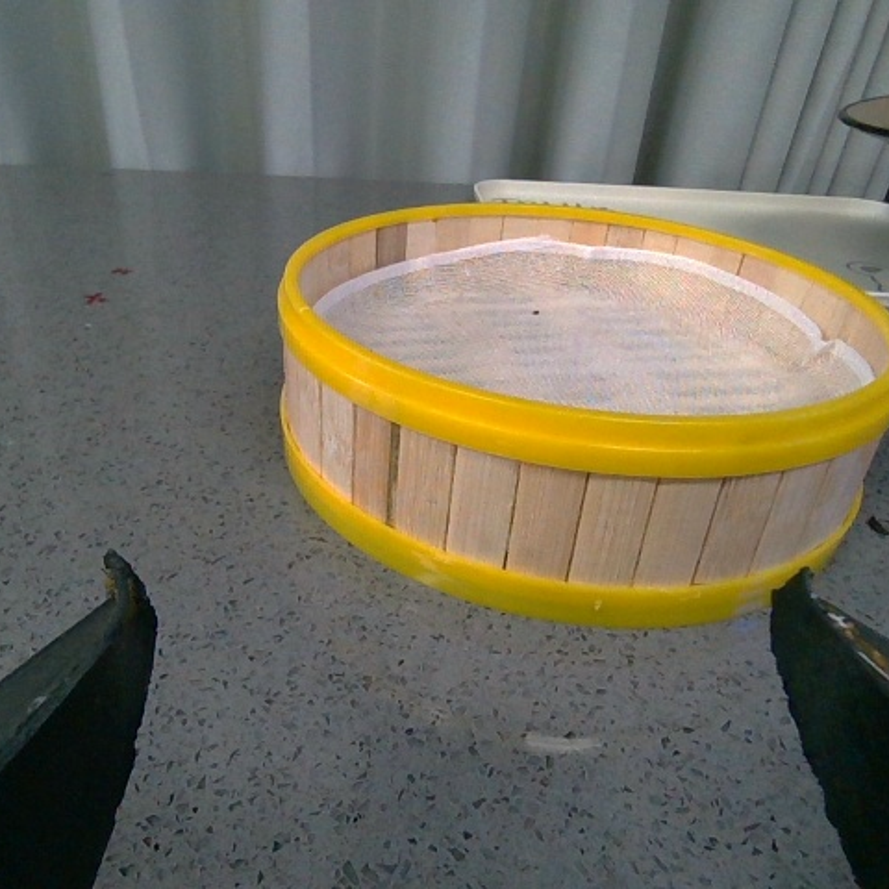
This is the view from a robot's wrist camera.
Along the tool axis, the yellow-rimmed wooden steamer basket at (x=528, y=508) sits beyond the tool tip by 8 cm.
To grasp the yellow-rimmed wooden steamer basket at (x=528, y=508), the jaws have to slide right.
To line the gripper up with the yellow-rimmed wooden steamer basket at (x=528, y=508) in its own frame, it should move 3 cm to the right and 4 cm down.
